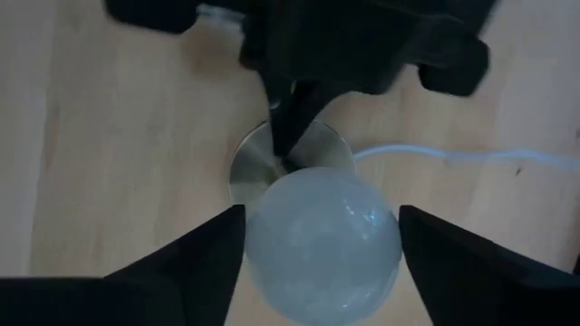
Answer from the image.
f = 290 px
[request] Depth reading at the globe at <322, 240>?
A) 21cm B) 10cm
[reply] B
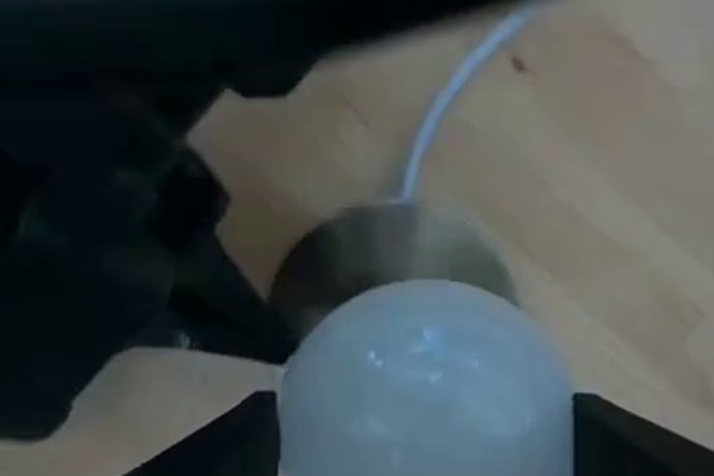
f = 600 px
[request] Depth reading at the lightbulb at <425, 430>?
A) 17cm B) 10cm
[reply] B
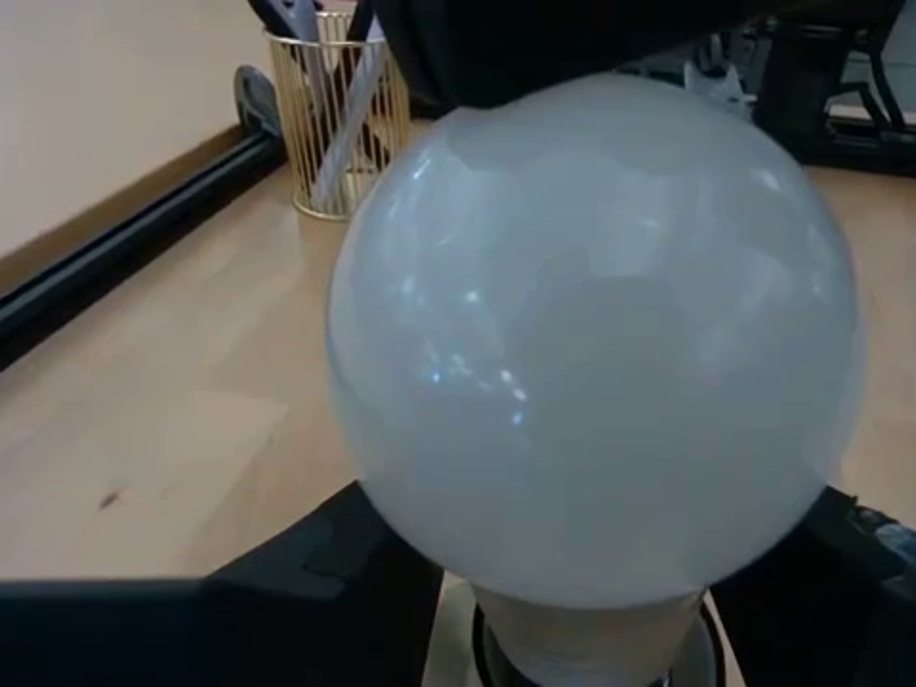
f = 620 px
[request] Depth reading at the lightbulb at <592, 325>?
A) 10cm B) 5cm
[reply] B
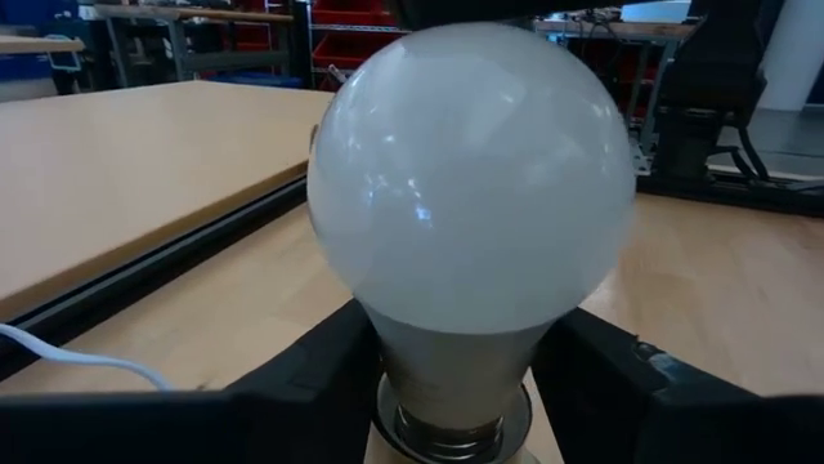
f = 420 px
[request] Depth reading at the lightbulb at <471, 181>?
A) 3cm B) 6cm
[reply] B
